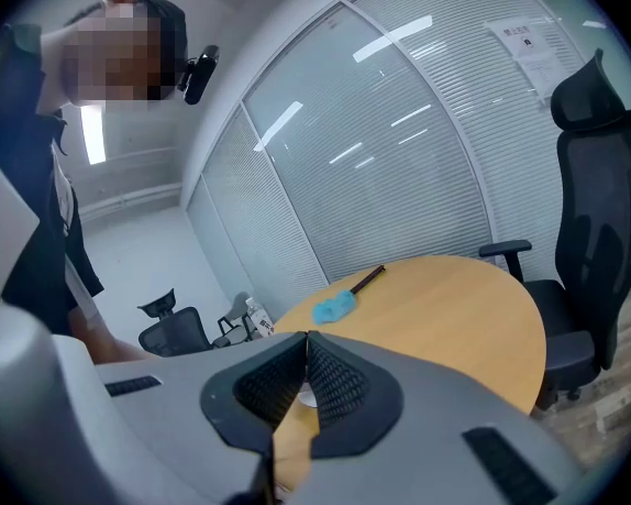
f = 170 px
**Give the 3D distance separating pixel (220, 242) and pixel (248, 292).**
76cm.

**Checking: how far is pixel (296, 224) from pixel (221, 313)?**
226cm.

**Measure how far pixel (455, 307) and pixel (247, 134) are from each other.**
172cm.

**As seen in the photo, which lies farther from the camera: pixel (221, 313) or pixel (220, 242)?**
Pixel (221, 313).

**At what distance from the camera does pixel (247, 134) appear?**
119cm.

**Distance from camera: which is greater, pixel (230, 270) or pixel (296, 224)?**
Pixel (230, 270).

